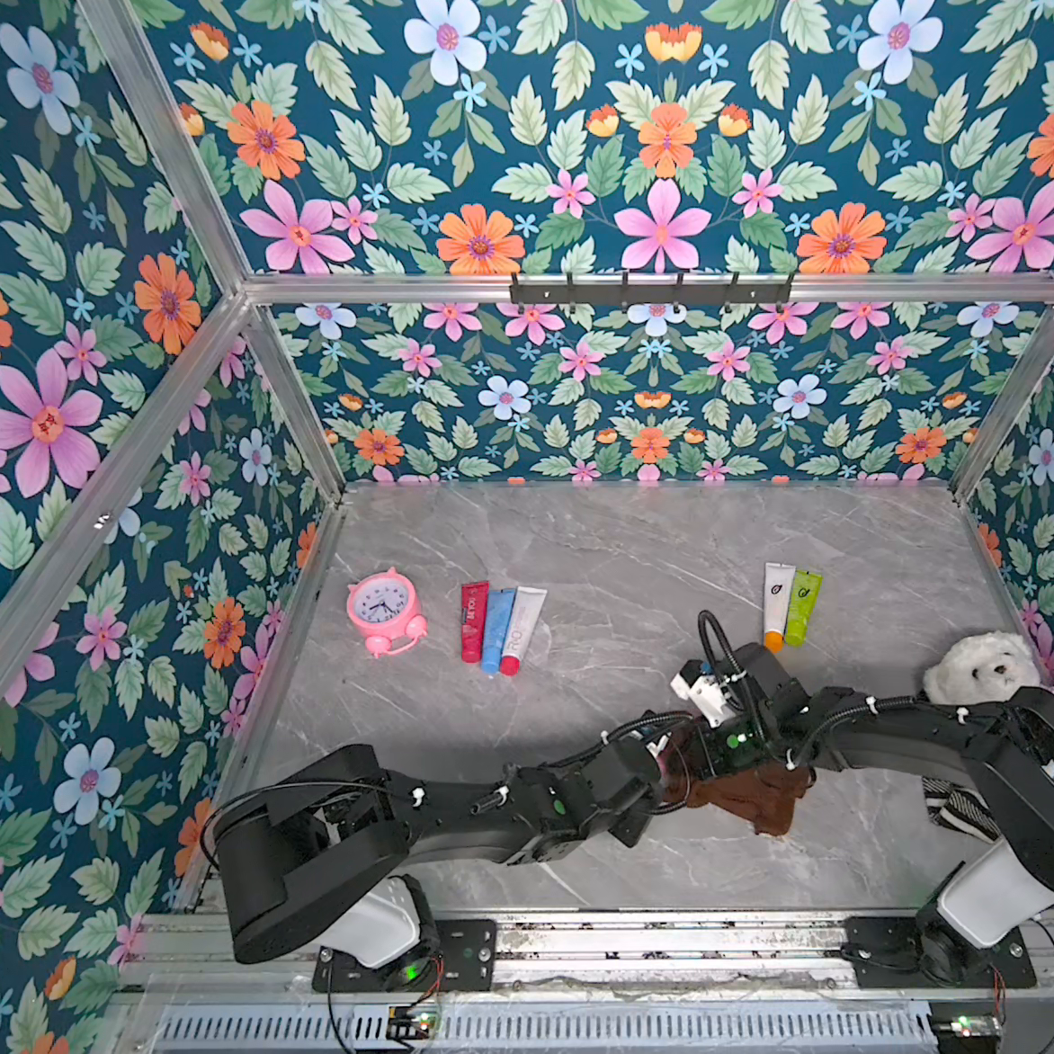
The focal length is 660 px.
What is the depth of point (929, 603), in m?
1.062
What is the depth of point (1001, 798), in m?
0.464
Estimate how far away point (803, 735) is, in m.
0.655
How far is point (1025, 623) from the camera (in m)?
1.091
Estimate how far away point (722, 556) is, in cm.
111.8
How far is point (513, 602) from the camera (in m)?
1.051
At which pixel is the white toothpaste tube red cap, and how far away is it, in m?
(530, 601), 1.054 m
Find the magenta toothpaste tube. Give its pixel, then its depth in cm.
(476, 596), 105.4 cm
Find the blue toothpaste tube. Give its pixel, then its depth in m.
(499, 603), 1.049 m
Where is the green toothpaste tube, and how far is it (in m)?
(808, 585), 1.069 m
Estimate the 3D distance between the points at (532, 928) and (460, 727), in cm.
27.5
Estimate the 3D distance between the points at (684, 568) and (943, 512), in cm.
49.3
